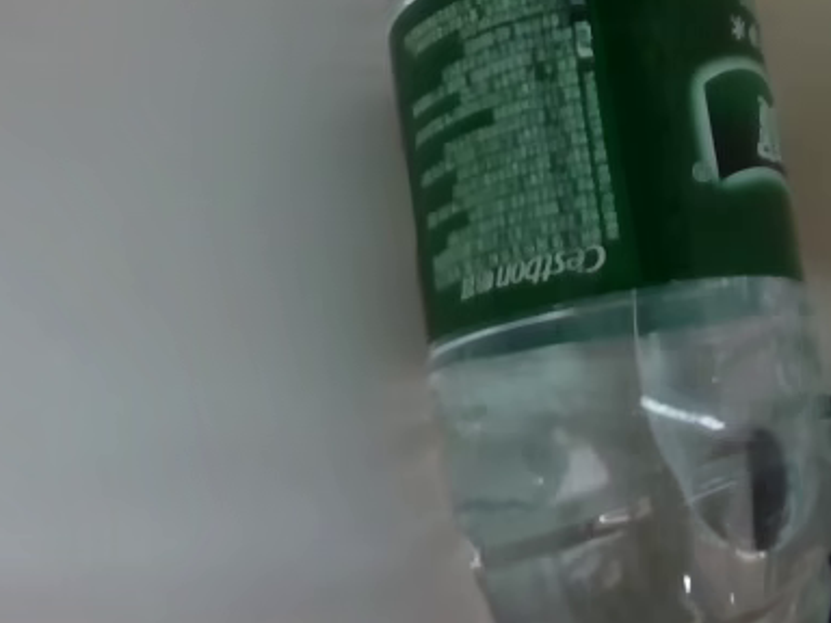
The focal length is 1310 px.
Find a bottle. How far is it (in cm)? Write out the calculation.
Location: (632, 409)
Opposite edges: (432, 378), (808, 317)
Size in the image = √((808 - 432)² + (378 - 317)²) = 381 px
Real size ≈ 5.6 cm
Distance from the camera = focal length · real size / size in the image = 1310 · 5.6 / 381 = 19.3 cm
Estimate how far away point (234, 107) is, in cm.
23.1
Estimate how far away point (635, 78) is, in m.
0.188
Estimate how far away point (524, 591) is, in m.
0.187
